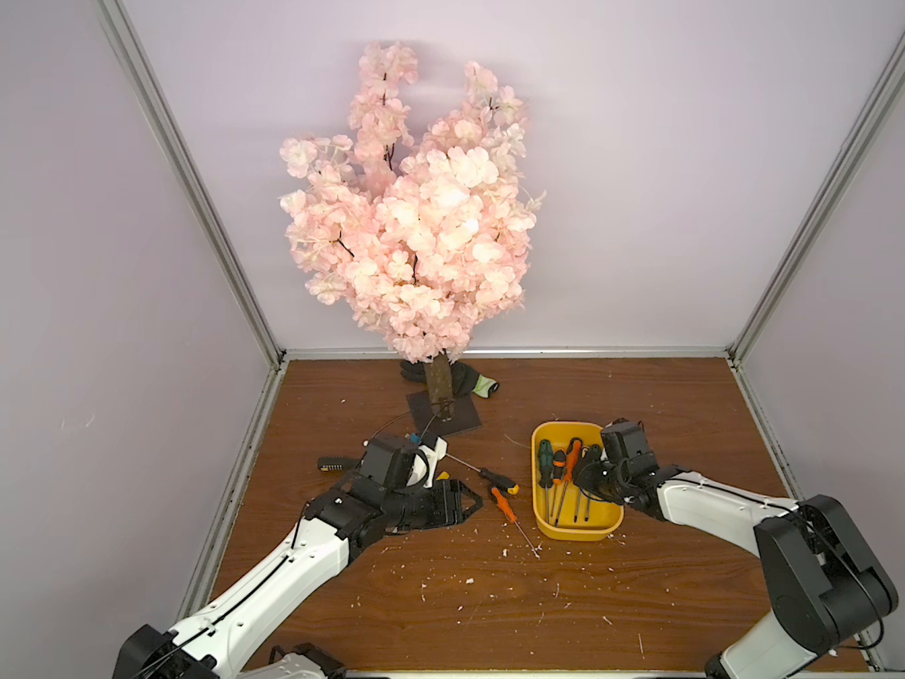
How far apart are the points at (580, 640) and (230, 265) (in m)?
1.003
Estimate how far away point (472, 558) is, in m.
0.900
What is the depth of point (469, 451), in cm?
105.8
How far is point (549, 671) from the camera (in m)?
0.784
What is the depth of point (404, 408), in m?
1.140
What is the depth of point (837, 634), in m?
0.451
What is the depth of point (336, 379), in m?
1.209
